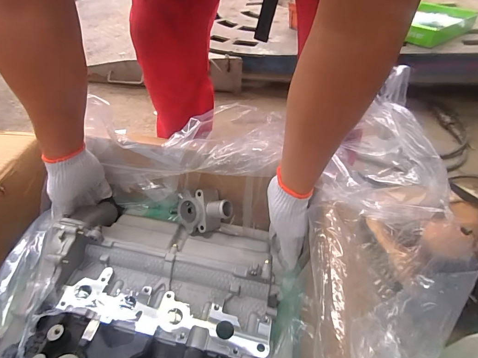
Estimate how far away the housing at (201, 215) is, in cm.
54.3
